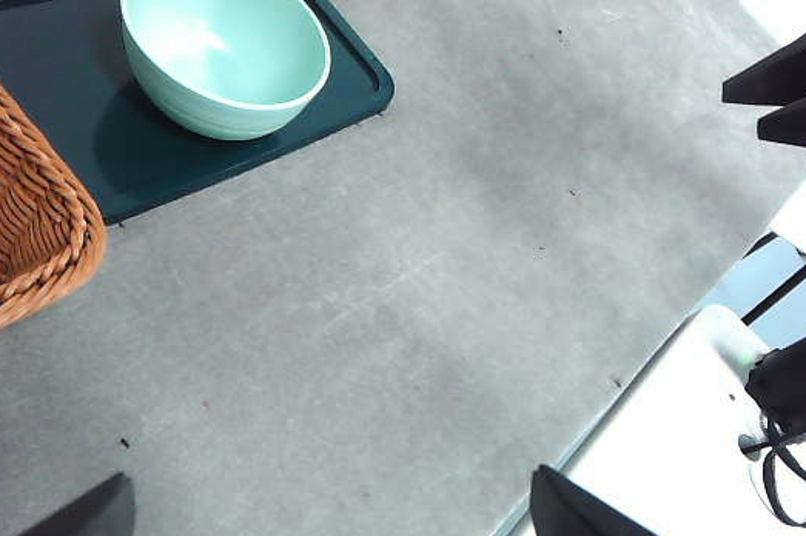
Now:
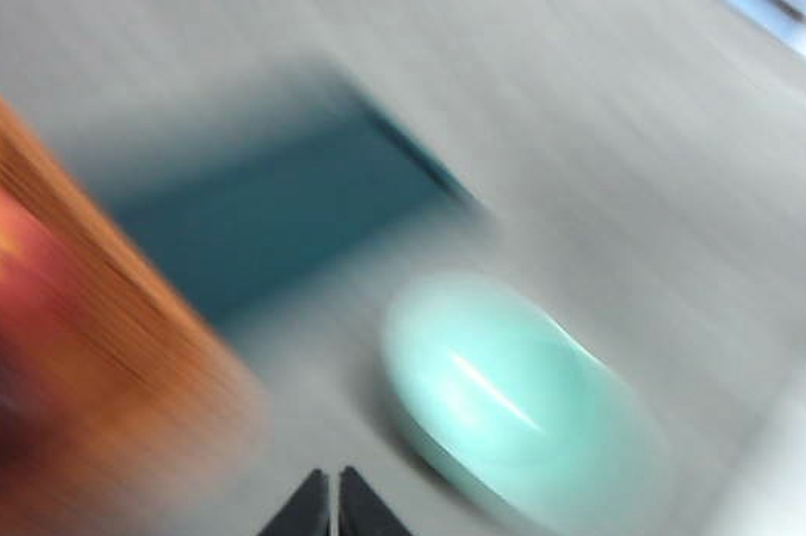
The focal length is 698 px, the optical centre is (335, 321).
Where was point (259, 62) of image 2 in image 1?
out of view
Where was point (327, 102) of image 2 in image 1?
out of view
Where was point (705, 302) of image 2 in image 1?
[574, 184]
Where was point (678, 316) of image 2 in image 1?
[549, 195]
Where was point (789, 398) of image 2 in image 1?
[636, 283]
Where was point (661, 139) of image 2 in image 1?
[556, 11]
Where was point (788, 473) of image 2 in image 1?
[625, 352]
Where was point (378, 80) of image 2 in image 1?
out of view
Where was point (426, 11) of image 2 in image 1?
out of view
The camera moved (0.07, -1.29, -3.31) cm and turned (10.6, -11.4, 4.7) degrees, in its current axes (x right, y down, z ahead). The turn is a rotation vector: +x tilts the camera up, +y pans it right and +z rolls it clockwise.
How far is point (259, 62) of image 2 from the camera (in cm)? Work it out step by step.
Same point in image 1: out of view, so can't triangulate
Depth ≈ 64.0 cm
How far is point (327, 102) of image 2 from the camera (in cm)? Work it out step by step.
Same point in image 1: out of view, so can't triangulate
Depth ≈ 62.6 cm
